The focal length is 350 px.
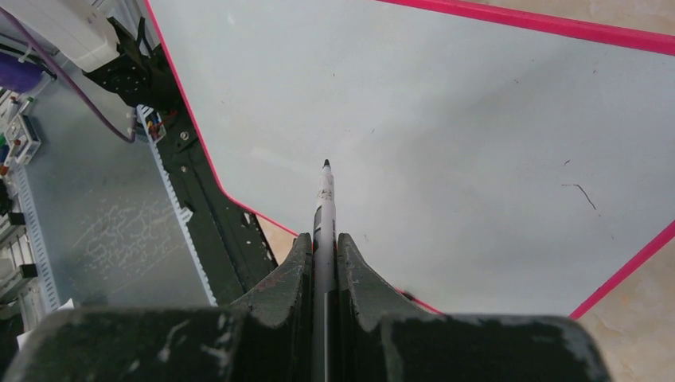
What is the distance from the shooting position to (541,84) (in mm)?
170

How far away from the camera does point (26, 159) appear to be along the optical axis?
73.1 cm

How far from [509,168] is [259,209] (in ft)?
1.10

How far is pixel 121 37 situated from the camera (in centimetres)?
45.0

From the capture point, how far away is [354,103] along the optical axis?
255 millimetres

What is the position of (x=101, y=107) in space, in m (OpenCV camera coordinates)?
(-0.457, -0.166, 0.656)

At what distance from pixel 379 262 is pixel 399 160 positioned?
0.14 metres

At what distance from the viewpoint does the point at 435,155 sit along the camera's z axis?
0.24m

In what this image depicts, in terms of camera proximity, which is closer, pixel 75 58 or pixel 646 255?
pixel 646 255

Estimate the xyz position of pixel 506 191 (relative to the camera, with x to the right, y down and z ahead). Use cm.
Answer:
(10.8, -0.1, 21.9)

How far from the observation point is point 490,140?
0.20 m

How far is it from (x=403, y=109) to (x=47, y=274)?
800mm

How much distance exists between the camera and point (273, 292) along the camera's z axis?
0.266 feet

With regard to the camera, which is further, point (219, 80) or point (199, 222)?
point (199, 222)

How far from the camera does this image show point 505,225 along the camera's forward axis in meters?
0.23

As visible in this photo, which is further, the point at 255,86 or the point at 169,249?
the point at 169,249

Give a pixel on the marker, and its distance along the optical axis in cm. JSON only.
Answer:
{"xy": [325, 199], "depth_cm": 15.8}

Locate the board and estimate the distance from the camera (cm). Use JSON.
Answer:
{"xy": [446, 119], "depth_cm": 21.8}

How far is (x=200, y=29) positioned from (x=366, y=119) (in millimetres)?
167
